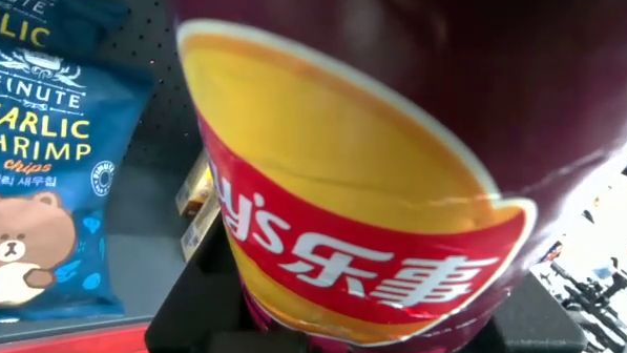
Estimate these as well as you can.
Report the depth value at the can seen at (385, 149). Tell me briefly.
1.6 inches or so.
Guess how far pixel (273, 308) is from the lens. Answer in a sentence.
Its depth is about 2.6 inches.
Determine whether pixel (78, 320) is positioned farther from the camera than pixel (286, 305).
yes
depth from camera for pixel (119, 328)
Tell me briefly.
Close to 13.6 inches.
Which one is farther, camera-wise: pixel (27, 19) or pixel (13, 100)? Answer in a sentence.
Pixel (27, 19) is further.
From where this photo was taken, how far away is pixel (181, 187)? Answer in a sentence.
The camera is 20.5 inches from pixel (181, 187).
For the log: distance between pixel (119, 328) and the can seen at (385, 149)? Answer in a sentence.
It's about 15.5 inches.
